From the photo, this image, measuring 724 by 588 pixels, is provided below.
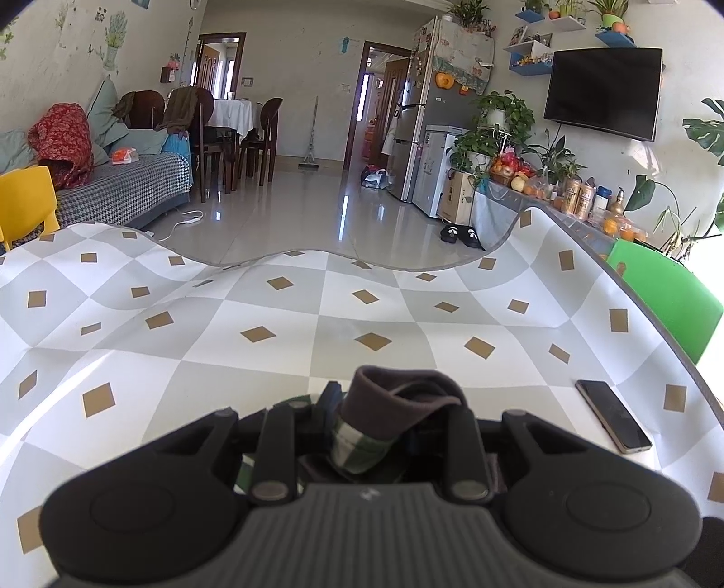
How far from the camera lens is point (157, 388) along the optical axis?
1.122 feet

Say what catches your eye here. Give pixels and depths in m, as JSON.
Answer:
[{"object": "phone", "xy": [613, 416], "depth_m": 0.393}, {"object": "table", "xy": [253, 290], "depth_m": 0.612}]

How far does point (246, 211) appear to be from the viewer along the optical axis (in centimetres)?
208.2

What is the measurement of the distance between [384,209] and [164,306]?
244.9cm

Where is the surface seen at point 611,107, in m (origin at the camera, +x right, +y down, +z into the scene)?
(1.269, -1.072, 1.179)

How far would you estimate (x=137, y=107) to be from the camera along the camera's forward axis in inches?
62.21

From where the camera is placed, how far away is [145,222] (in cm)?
140.6

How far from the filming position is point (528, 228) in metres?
0.781

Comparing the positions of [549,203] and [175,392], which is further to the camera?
[549,203]

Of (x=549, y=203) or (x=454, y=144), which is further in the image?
(x=454, y=144)

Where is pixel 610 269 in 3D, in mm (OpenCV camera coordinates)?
(475, -82, 538)

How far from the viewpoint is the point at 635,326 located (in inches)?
18.56

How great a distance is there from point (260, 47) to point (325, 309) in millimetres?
4854

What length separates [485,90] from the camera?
2.463m

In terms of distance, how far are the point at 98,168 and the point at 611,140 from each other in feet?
8.739

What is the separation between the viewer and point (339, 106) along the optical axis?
4127 millimetres

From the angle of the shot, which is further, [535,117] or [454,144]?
[454,144]

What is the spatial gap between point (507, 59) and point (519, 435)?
3.149 metres
